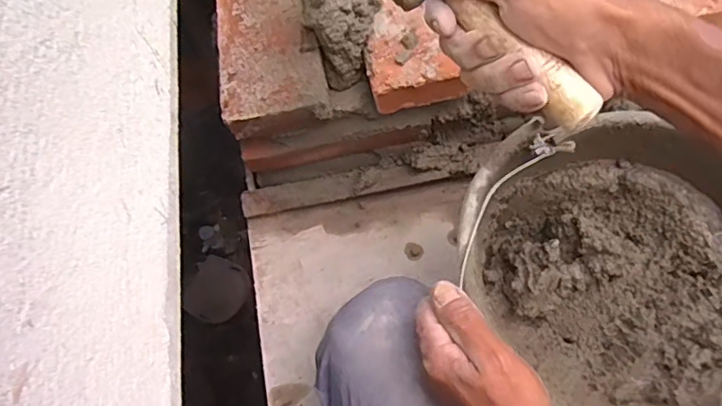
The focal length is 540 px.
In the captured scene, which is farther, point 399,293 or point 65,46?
point 399,293

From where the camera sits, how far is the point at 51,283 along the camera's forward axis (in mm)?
200

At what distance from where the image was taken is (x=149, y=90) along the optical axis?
32.9 centimetres

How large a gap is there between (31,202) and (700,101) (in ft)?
1.104

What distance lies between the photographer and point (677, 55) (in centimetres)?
30.1

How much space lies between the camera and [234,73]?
0.504 metres

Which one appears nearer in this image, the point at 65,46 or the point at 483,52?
the point at 65,46

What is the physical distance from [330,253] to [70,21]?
38.5cm

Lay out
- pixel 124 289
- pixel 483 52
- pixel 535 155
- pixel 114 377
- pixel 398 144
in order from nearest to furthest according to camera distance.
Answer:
pixel 114 377, pixel 124 289, pixel 483 52, pixel 535 155, pixel 398 144

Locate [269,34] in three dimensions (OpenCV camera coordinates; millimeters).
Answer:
(-88, -162, 514)

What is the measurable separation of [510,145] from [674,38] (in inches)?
5.87

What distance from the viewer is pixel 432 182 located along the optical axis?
1.955ft

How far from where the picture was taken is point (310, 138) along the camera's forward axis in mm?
542

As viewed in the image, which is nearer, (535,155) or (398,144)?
(535,155)

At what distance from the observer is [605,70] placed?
32.2cm

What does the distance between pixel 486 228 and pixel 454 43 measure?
18.8 cm

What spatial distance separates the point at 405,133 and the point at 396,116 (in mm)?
27

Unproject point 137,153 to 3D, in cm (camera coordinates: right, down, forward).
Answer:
(-12.3, -2.7, 29.9)

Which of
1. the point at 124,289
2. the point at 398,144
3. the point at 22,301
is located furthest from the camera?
the point at 398,144

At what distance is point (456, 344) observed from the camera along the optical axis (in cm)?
37.4

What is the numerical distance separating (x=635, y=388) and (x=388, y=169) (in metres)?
0.303

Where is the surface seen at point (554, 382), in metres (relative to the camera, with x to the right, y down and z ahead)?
(0.143, 0.133, 0.404)

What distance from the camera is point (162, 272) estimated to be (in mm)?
312
